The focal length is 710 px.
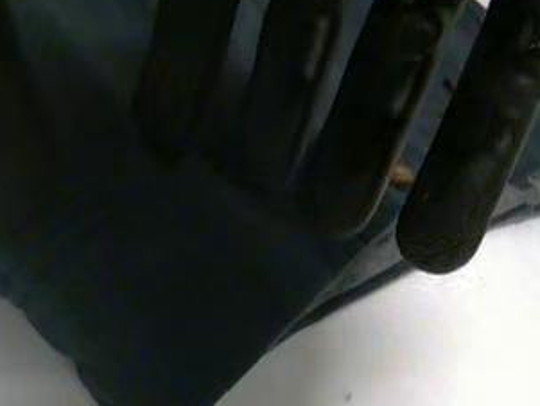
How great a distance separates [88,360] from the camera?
13.3 cm

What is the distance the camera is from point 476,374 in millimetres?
211

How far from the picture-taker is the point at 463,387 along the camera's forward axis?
0.666 ft

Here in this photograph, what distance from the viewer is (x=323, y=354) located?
0.587 ft

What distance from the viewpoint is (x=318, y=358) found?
17.7 centimetres

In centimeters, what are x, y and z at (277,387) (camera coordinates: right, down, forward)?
(0.2, 4.3, 16.2)

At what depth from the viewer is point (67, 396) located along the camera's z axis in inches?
5.14

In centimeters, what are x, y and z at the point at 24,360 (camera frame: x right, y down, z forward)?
(-4.7, 3.0, 13.1)

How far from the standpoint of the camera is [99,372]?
0.13 meters

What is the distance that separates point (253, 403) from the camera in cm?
15.5

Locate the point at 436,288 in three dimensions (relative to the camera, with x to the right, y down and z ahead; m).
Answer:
(0.053, 0.028, 0.230)

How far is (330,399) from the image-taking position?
169 millimetres
